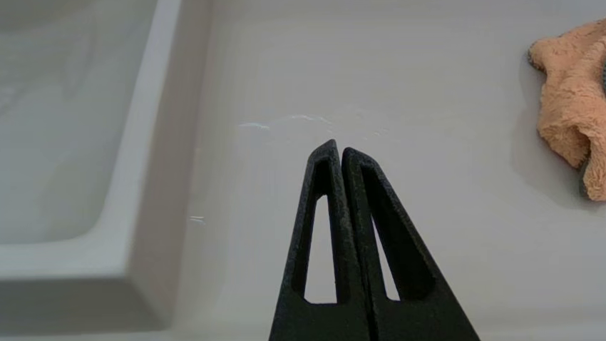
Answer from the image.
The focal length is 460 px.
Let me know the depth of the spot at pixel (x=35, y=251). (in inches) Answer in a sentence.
The spot at pixel (x=35, y=251) appears at a camera distance of 7 in.
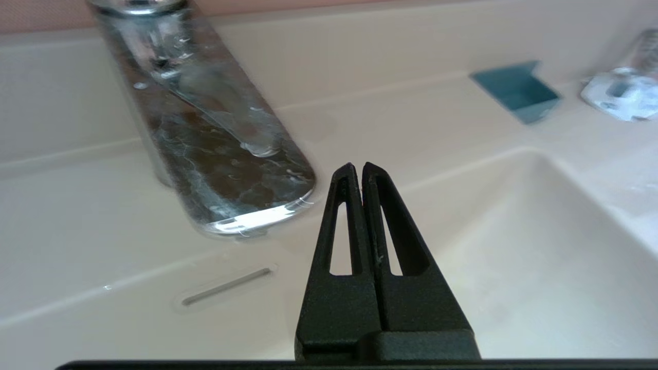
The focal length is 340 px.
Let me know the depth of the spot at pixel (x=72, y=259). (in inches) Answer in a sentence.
The spot at pixel (x=72, y=259) appears at a camera distance of 8 in.
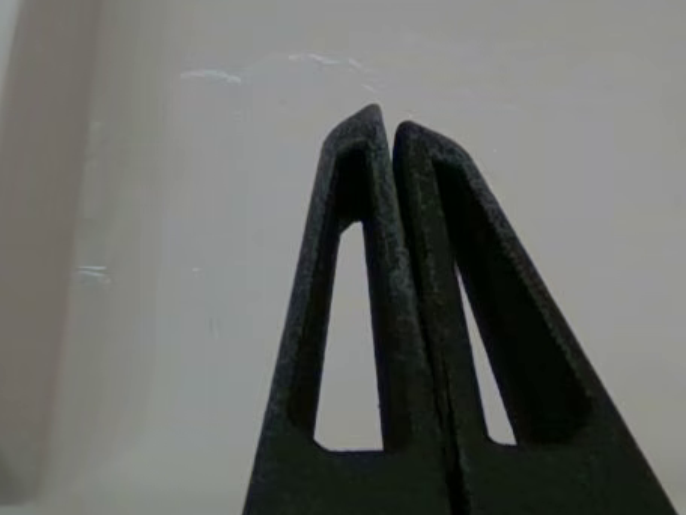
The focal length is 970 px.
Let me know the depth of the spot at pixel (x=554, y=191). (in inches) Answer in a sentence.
The spot at pixel (x=554, y=191) appears at a camera distance of 11 in.
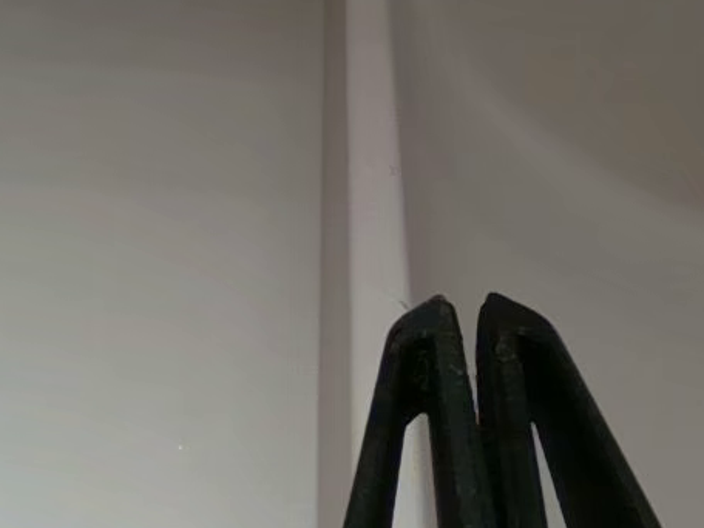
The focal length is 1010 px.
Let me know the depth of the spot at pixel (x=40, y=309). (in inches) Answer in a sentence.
The spot at pixel (x=40, y=309) appears at a camera distance of 13 in.
